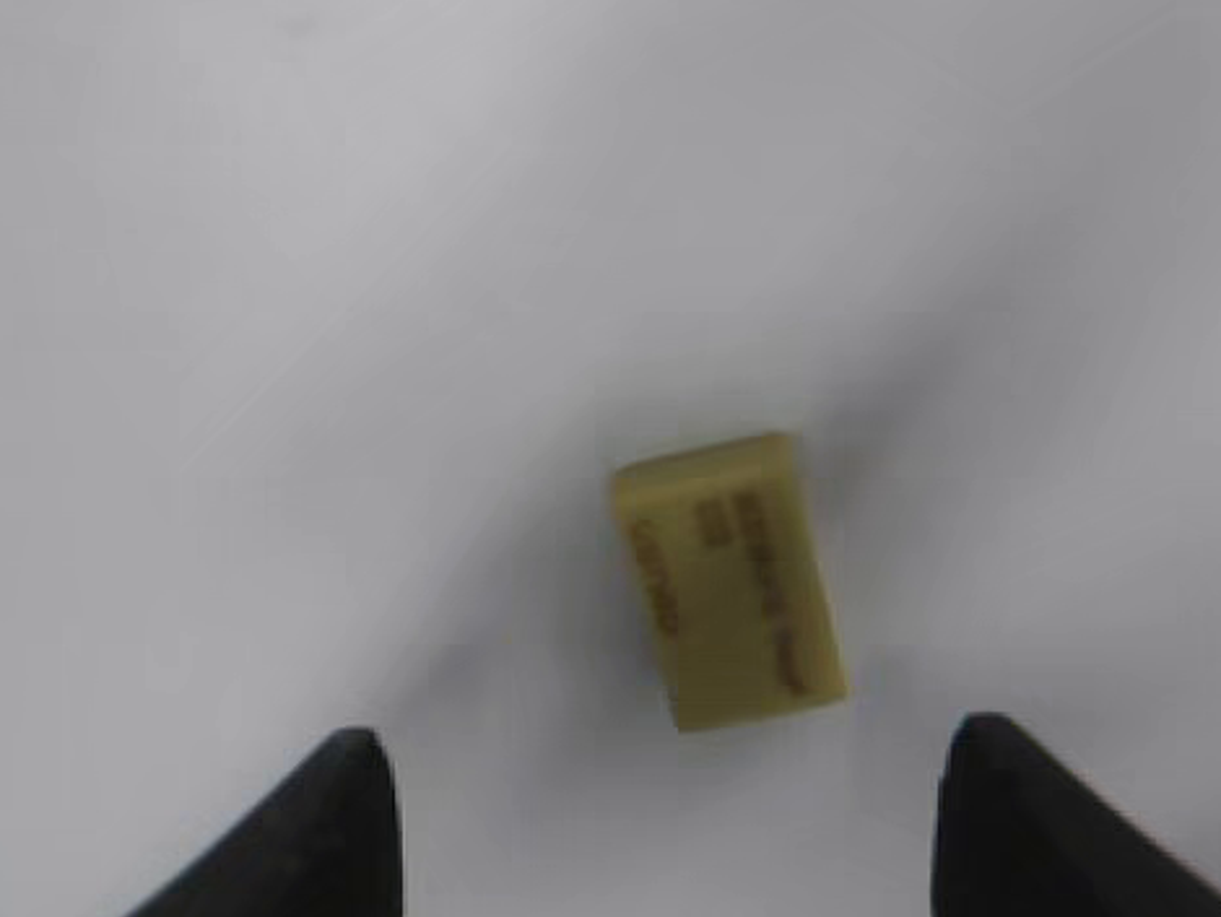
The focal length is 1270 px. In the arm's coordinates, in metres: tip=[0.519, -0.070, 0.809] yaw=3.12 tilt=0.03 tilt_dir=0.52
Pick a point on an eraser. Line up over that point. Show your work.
Eraser: pixel (715, 526)
Spot straight below the gripper: (673, 679)
Gap right in the picture ≈ 0.005 m
Gap up in the picture ≈ 0.019 m
Picture right, in the arm's axes = (cos(yaw), sin(yaw)) = (cos(3.12), sin(3.12)) = (-1.000, 0.022)
Picture up, in the arm's axes = (-sin(yaw), cos(yaw)) = (-0.022, -1.000)
Move = gap right × picture right + gap up × picture up = 0.005 × (-1.000, 0.022) + 0.019 × (-0.022, -1.000) = (-0.005, -0.019) m
Goal = tip + move = (0.519, -0.070) + (-0.005, -0.019) = (0.514, -0.089) m
Distance to move = √((-0.005)² + (-0.019)²) = 0.01965 m
Lined up to begin with (within 0.02 m)? 0.01965 < 0.02, so yes
